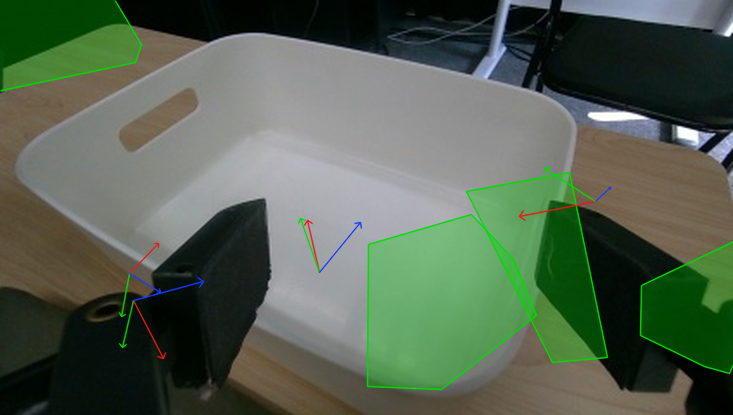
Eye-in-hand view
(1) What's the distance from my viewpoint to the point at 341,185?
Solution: 0.316 meters.
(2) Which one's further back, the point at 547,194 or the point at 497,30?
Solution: The point at 497,30.
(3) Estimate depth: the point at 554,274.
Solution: 0.091 meters.
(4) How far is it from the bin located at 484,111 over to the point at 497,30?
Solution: 1.589 meters.
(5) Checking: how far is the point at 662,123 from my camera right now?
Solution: 1.348 meters.
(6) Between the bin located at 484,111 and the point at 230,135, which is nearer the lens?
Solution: The bin located at 484,111.
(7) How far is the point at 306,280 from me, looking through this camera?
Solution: 0.253 meters.
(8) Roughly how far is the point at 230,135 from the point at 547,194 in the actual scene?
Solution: 0.265 meters.
